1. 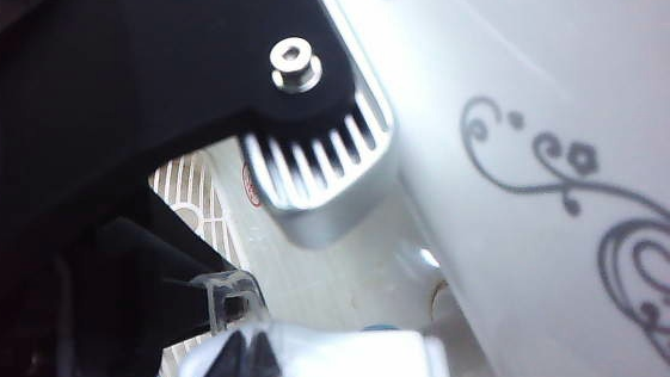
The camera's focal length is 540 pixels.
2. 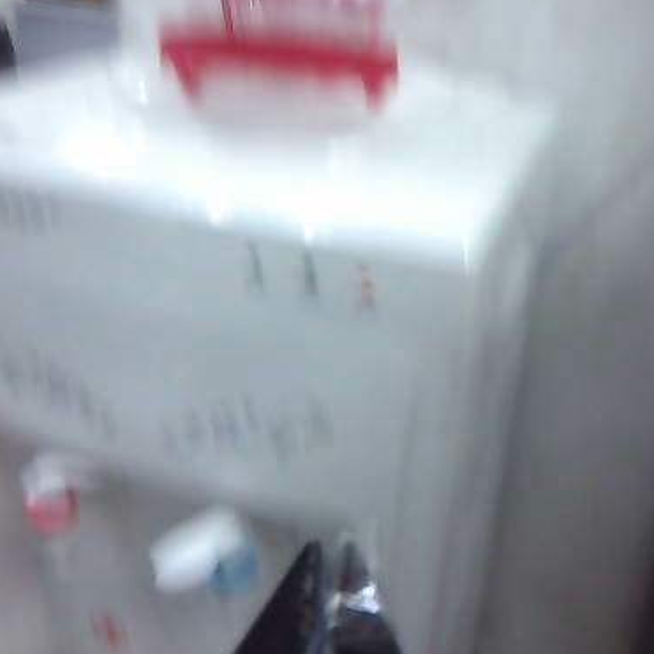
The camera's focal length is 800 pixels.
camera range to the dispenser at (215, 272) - 13.3 inches
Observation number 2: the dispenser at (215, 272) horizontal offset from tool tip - 2.9 inches to the left
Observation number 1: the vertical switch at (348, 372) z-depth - 3.9 inches
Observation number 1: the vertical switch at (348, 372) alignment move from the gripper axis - 0.7 inches to the right; 0.3 inches down
